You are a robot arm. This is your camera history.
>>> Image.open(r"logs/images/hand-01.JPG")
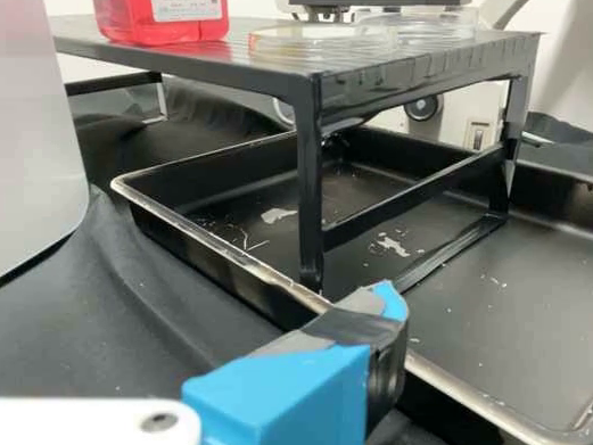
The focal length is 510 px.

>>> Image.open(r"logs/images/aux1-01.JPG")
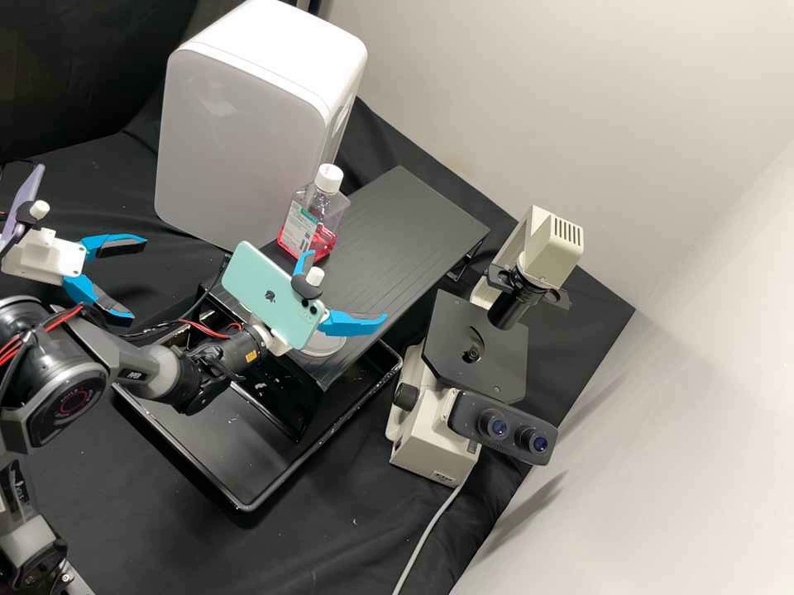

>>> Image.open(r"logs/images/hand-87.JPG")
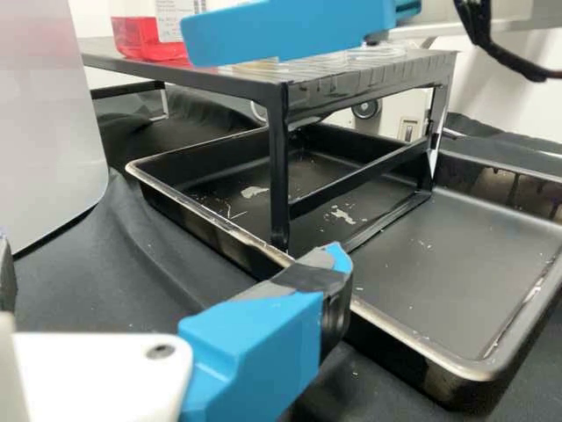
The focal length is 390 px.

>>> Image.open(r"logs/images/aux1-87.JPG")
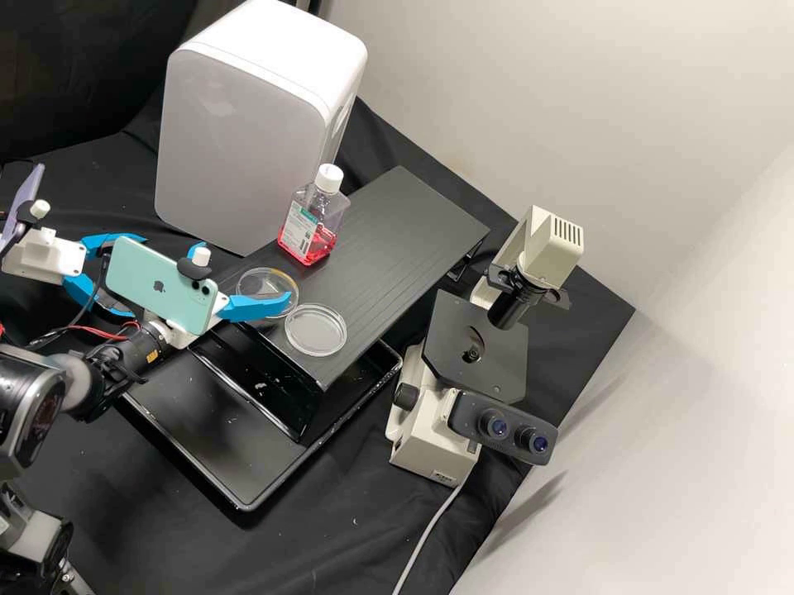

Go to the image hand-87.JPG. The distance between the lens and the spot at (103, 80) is twenty-nine inches.
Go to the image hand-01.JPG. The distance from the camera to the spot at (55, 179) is fifteen inches.
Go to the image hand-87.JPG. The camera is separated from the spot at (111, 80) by twenty-nine inches.
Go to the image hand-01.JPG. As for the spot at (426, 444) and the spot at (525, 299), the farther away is the spot at (525, 299).
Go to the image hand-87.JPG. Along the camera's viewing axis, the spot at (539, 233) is fourteen inches out.
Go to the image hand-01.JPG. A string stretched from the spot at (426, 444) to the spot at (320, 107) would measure six inches.
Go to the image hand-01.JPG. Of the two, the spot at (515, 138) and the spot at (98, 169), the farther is the spot at (98, 169).
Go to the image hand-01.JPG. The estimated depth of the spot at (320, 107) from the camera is nine inches.
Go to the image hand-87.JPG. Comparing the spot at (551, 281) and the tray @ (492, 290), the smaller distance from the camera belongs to the spot at (551, 281).
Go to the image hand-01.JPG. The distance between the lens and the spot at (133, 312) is twelve inches.
